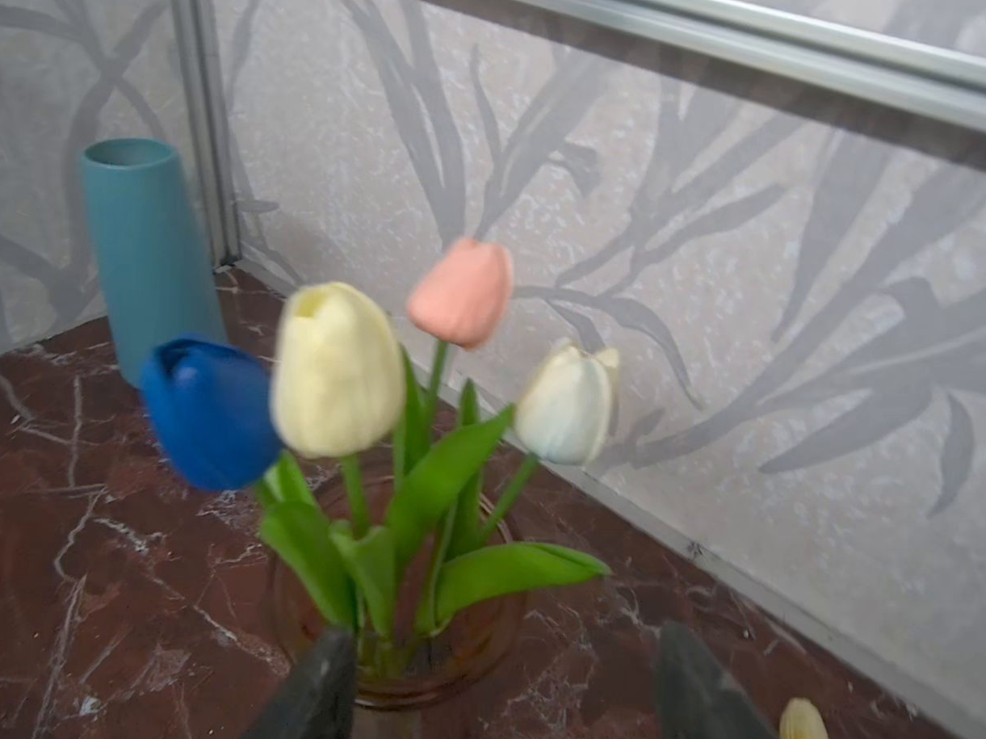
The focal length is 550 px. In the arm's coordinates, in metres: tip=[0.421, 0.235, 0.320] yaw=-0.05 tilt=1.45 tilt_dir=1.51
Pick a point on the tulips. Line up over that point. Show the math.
Tulips: at (336, 371)
Where the gripper would land: below the picture
Offset right in the picture ≈ -0.042 m
Offset up in the picture ≈ 0.061 m
Picture right, in the arm's axes = (cos(yaw), sin(yaw)) = (cos(-0.05), sin(-0.05)) = (0.999, -0.050)
Picture up, in the arm's axes = (-sin(yaw), cos(yaw)) = (0.050, 0.999)
Move = offset right * picture right + offset up * picture up = -0.042 * (0.999, -0.050) + 0.061 * (0.050, 0.999) = (-0.039, 0.063) m
Target = tip + move = (0.421, 0.235) + (-0.039, 0.063) = (0.382, 0.298) m
Distance to move = sqrt((-0.039)^2 + 0.063^2) = 0.074 m
Lined up before the move (within 0.02 m)? 0.074 >= 0.02, so no
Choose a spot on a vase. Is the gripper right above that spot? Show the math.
Vase: at (408, 722)
Where the gripper would land: below the picture
Offset right in the picture ≈ -0.015 m
Offset up in the picture ≈ 0.054 m
Picture right, in the arm's axes = (cos(yaw), sin(yaw)) = (cos(-0.05), sin(-0.05)) = (0.999, -0.050)
Picture up, in the arm's axes = (-sin(yaw), cos(yaw)) = (0.050, 0.999)
Move = offset right * picture right + offset up * picture up = -0.015 * (0.999, -0.050) + 0.054 * (0.050, 0.999) = (-0.012, 0.055) m
Target = tip + move = (0.421, 0.235) + (-0.012, 0.055) = (0.409, 0.290) m
Distance to move = sqrt((-0.012)^2 + 0.055^2) = 0.056 m
Lined up (within 0.02 m)? 0.056 >= 0.02, so no
